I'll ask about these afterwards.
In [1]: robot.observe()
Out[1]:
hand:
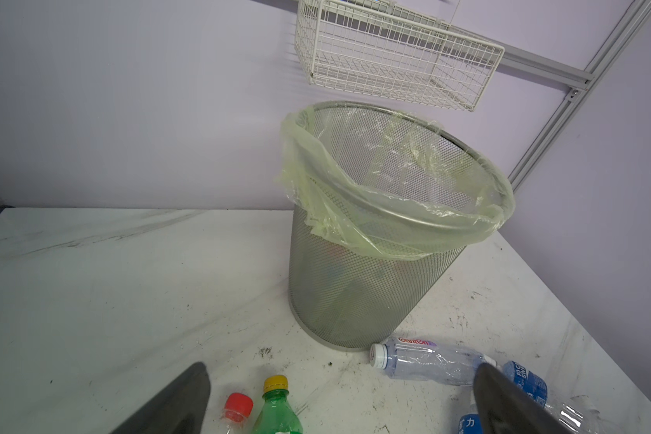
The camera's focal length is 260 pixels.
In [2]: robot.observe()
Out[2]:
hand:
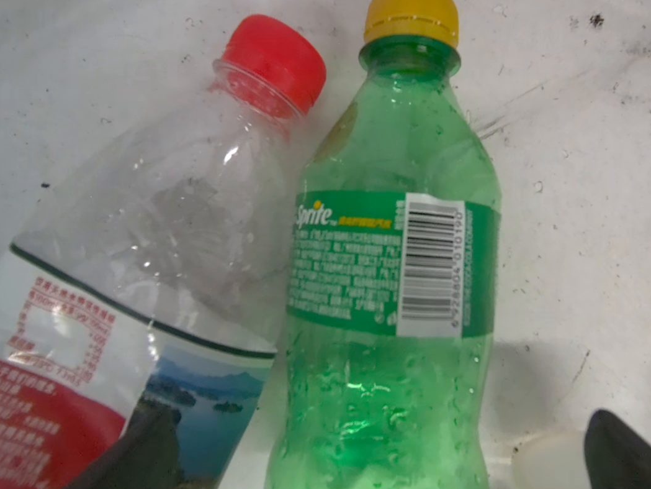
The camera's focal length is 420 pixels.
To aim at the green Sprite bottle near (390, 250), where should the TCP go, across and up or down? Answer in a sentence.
I'd say 0.002 meters to the right and 0.033 meters up.
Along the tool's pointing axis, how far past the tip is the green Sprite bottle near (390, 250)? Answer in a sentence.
I'd say 0.021 meters.
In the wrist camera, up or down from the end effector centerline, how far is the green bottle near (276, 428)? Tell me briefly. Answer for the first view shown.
0.219 meters down in the tool frame.
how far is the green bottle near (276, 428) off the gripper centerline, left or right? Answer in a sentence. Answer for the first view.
My estimate is 0.071 meters to the left.
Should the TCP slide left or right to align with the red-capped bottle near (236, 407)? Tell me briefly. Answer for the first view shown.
Should be left.
